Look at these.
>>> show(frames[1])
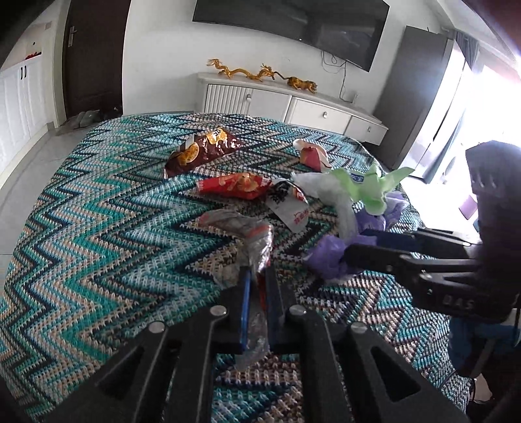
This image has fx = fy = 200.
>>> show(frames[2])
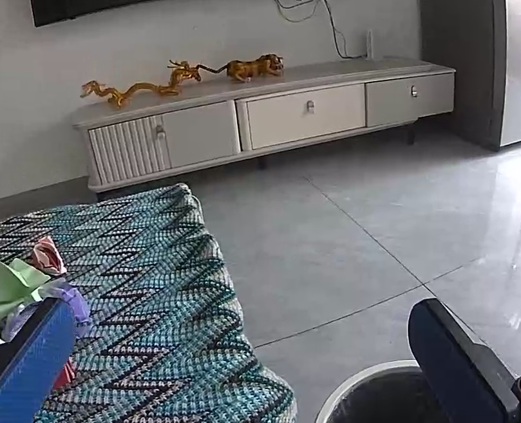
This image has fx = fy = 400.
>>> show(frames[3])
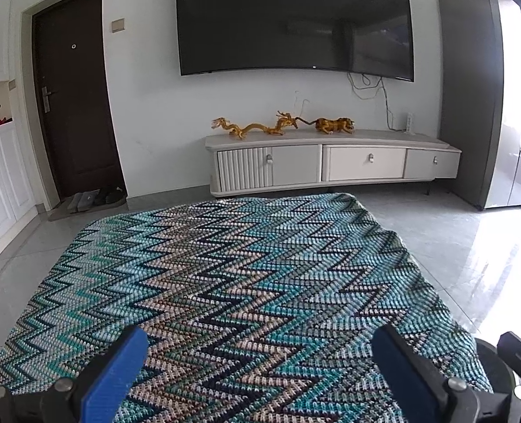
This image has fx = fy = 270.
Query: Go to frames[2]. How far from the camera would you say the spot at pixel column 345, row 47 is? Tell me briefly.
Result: Depth: 184.1 cm.
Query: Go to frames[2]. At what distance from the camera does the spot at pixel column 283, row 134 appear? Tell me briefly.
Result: It's 163.1 cm away.
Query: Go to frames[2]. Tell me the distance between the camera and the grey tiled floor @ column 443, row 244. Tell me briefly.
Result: Somewhere near 115.2 cm.
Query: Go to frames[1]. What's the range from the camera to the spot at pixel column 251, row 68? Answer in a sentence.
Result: The spot at pixel column 251, row 68 sits about 110.2 cm away.
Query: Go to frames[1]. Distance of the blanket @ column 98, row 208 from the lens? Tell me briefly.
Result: I'd say 14.5 cm.
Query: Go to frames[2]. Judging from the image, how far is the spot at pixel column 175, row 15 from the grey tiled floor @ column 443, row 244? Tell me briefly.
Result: Around 137.0 cm, point to point.
